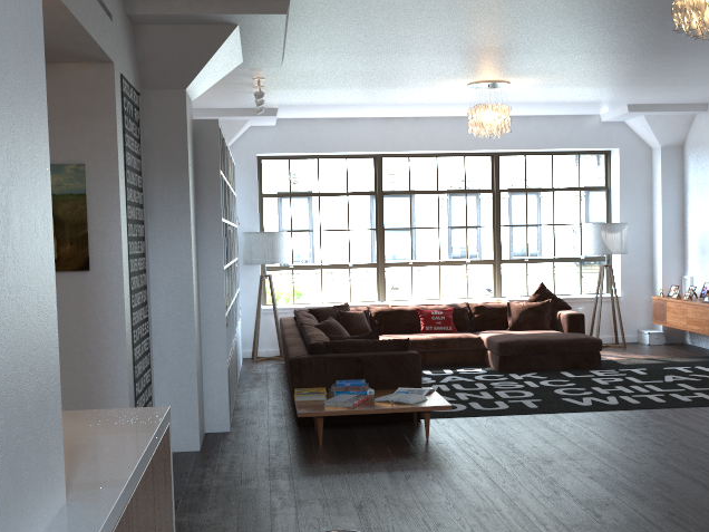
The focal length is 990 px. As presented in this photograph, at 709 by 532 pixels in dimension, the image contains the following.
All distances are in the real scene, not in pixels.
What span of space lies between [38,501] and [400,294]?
11003 mm

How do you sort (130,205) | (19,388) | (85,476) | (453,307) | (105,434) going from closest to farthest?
(19,388), (85,476), (105,434), (130,205), (453,307)

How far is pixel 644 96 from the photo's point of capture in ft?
36.7

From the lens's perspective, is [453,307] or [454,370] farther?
[453,307]

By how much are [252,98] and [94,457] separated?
8.12m

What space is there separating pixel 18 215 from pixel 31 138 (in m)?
0.23

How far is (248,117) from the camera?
11582 mm

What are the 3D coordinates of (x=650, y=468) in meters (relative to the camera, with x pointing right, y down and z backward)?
(1.84, 1.26, -6.05)

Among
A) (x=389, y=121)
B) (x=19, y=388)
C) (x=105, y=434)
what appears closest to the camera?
(x=19, y=388)

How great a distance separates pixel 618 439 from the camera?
6934mm

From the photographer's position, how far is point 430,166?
13060mm

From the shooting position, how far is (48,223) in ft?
7.73

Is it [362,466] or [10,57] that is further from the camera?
[362,466]

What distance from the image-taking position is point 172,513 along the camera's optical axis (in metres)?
3.72

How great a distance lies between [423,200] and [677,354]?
3776 millimetres

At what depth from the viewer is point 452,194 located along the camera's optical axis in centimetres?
1306

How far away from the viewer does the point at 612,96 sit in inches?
438

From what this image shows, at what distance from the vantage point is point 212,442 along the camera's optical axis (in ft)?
24.0

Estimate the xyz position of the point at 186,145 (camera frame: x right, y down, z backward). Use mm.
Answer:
(-1167, -836, -6967)

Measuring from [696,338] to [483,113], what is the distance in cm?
467

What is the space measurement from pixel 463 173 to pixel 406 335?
2.78 metres

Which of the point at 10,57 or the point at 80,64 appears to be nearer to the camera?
the point at 10,57

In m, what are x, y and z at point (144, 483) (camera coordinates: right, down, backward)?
(-0.63, 0.65, -2.94)
